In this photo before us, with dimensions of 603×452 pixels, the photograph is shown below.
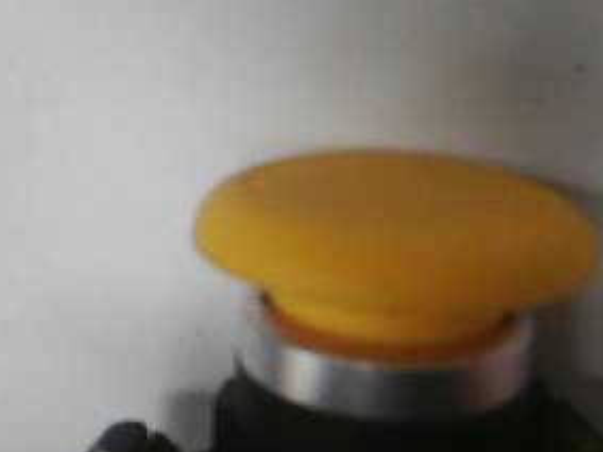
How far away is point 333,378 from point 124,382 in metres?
0.05

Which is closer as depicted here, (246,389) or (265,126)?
(246,389)

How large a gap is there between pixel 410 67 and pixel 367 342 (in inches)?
1.43

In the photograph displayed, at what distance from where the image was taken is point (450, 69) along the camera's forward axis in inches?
4.51

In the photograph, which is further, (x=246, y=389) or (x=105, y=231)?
(x=105, y=231)

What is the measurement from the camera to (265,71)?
0.12m

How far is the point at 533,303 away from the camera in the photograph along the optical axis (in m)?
0.10

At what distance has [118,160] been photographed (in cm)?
12.4

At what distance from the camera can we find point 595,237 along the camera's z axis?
4.38 inches

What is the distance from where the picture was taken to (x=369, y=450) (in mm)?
93

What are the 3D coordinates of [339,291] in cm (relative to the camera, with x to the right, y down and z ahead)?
(0.3, 0.5, 8.8)

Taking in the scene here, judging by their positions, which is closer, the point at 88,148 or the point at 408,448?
the point at 408,448

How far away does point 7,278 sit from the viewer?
0.426 ft

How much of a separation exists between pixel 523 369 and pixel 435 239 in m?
0.02

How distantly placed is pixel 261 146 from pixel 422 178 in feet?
0.08

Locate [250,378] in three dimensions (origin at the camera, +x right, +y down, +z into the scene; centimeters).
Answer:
(-0.5, 1.4, 9.8)

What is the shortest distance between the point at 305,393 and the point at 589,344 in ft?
0.14

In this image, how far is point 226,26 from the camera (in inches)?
4.64

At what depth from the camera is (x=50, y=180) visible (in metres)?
0.13

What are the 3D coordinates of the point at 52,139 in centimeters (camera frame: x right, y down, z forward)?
(-2.9, -1.0, 12.5)
